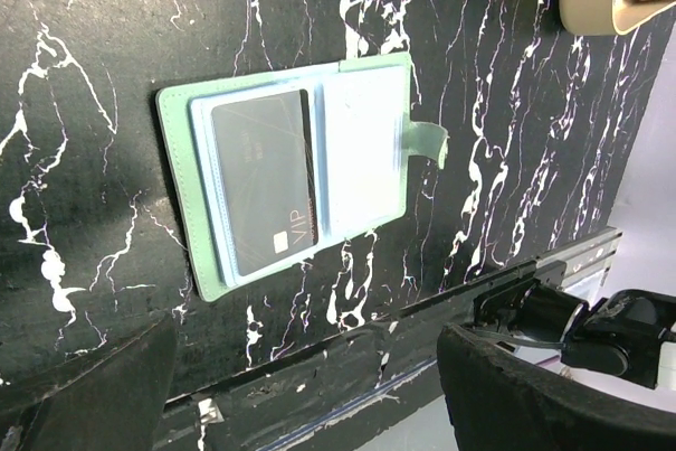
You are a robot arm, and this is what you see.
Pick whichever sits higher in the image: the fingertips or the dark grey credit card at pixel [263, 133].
the dark grey credit card at pixel [263, 133]
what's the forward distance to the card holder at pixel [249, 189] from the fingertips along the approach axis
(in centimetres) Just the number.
8.7
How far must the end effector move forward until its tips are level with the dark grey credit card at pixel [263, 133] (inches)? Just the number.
4.0
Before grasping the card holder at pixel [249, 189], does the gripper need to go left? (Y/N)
Y
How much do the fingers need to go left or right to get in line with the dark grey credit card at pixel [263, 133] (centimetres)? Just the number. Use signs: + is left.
2.1
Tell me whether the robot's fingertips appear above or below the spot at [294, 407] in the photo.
above
